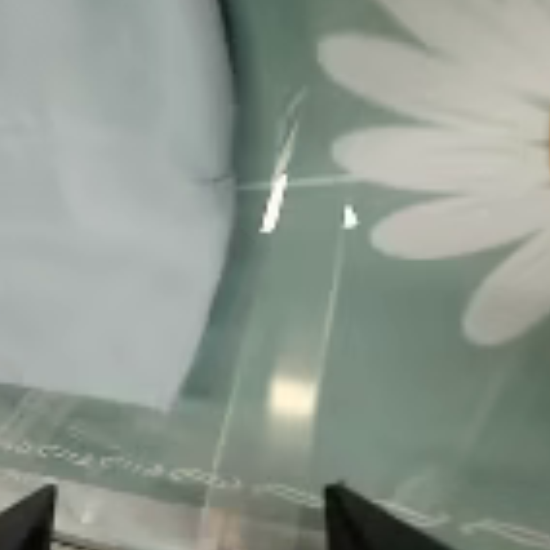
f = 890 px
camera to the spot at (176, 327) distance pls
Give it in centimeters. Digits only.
21.4
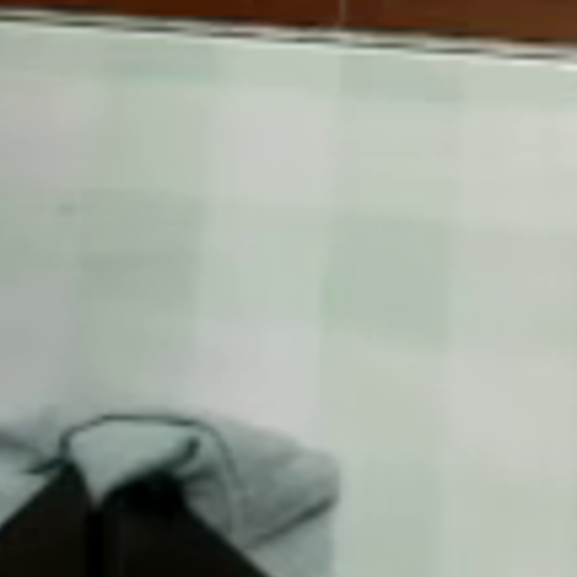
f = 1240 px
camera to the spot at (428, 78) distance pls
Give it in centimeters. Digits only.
41.2
